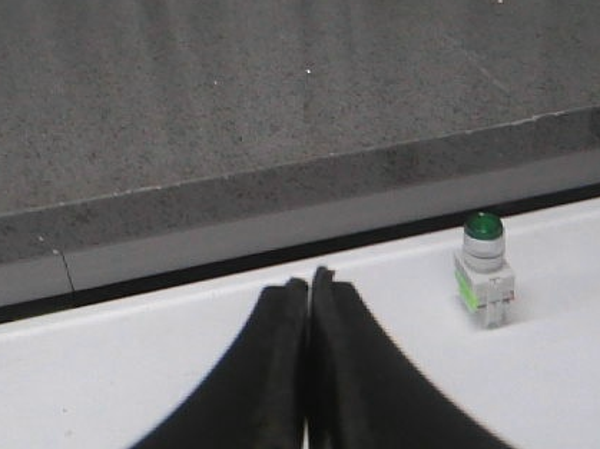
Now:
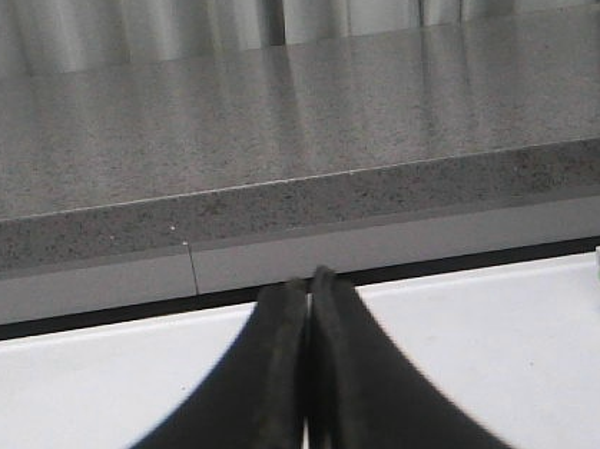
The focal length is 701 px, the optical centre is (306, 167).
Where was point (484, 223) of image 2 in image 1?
[354, 211]
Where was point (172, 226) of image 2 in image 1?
[40, 237]
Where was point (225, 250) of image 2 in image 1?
[99, 253]
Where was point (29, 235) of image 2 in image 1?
out of view
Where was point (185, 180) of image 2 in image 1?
[51, 184]
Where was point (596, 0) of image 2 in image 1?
out of view
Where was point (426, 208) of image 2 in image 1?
[299, 203]
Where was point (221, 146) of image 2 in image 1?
[88, 127]
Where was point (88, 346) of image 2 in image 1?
out of view
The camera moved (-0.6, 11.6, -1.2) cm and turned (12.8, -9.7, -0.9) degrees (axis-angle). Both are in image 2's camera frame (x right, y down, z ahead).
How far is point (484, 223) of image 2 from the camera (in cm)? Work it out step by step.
Match in image 1: (354, 211)
Lens distortion: small
With the camera's turn undone = (354, 211) rotated by (-12.8, 9.7, 0.9) degrees = (479, 379)
Disparity in y = 379 − 223 = 156 px
Pixels from centre = 379 − 167 = 212 px
Depth = (focal length × move down − pixels from centre × move ahead) ÷ disparity = (701 × 11.6 − 212 × (-1.2)) ÷ 156 = (8131.6 − (-254.4)) ÷ 156 = 8386 ÷ 156 = 53.8 cm
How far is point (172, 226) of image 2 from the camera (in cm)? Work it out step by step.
Match in image 1: (40, 237)
Lens distortion: small
With the camera's turn undone = (40, 237) rotated by (-12.8, 9.7, 0.9) degrees = (158, 391)
Disparity in y = 391 − 226 = 165 px
Pixels from centre = 391 − 167 = 224 px
Depth = (focal length × move down − pixels from centre × move ahead) ÷ disparity = (701 × 11.6 − 224 × (-1.2)) ÷ 165 = (8131.6 − (-268.8)) ÷ 165 = 8400.4 ÷ 165 = 50.9 cm
